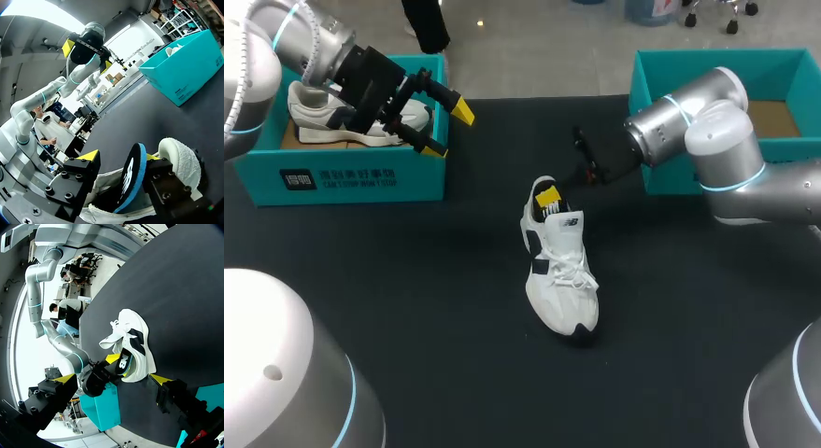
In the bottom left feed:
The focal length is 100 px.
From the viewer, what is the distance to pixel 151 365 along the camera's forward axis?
1.039ft

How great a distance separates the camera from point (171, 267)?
251 mm

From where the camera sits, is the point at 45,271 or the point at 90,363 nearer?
the point at 90,363

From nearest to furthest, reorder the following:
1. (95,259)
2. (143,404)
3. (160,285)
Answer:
(160,285)
(143,404)
(95,259)

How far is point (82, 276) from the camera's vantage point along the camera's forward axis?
2.963 meters

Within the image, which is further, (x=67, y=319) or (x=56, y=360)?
(x=56, y=360)

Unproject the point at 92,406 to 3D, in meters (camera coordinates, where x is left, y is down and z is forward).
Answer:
(0.176, 0.619, 0.692)

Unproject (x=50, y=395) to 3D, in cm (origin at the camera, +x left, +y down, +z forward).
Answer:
(4.6, 4.4, 5.4)

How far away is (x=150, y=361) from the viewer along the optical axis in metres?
0.322

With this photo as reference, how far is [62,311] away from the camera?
1.604 meters

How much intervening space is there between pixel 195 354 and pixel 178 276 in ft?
0.867

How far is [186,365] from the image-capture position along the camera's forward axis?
221 millimetres

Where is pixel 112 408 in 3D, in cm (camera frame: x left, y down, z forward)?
(-0.3, 39.6, 43.8)

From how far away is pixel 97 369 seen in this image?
30.4 cm

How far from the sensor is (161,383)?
0.069 meters

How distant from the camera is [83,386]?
271 mm

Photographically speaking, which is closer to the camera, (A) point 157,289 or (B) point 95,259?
(A) point 157,289

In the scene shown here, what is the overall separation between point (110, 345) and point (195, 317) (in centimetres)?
29.4

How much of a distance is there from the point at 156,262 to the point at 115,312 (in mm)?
345

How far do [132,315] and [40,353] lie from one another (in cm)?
312.0

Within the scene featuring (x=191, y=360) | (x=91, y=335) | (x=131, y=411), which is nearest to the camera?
(x=191, y=360)

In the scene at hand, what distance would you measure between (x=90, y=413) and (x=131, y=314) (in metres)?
0.738

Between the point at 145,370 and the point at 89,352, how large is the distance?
0.607m
